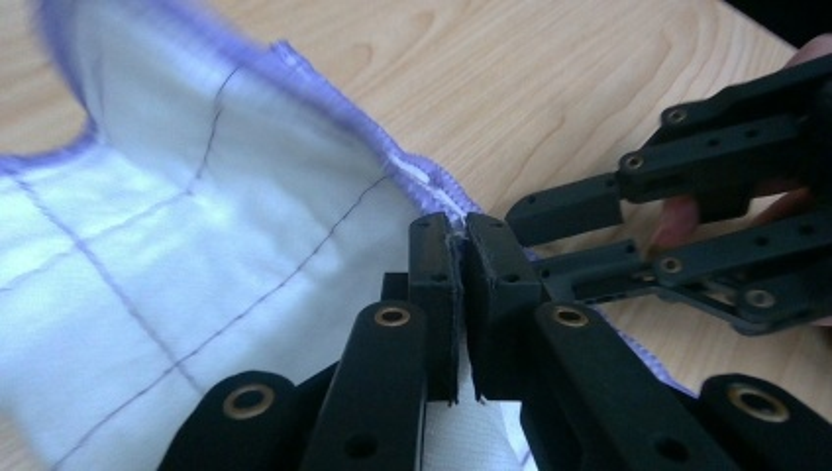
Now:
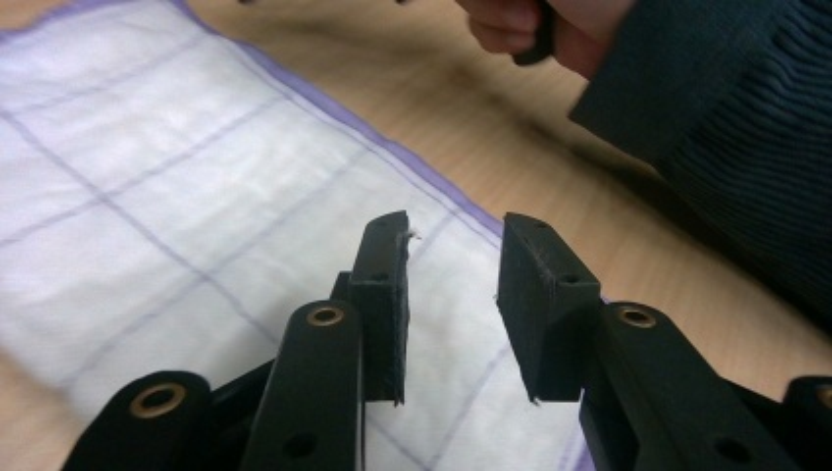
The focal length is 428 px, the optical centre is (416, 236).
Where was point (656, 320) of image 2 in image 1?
on the gripper
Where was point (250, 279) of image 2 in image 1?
hidden
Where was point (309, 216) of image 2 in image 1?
hidden
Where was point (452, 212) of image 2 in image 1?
hidden
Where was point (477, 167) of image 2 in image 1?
hidden
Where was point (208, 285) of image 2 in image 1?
hidden
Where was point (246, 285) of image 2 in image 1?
hidden
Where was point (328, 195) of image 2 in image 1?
hidden
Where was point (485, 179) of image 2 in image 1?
hidden
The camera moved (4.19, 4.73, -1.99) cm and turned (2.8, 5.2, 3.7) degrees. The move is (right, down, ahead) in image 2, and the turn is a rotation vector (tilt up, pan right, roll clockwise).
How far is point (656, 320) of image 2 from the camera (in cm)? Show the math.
Match in image 1: it moves with the camera, so can't triangulate
Depth by eye ≈ 6.8 cm
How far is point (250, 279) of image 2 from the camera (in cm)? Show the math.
Match in image 1: hidden, so can't triangulate
Depth by eye ≈ 14.6 cm
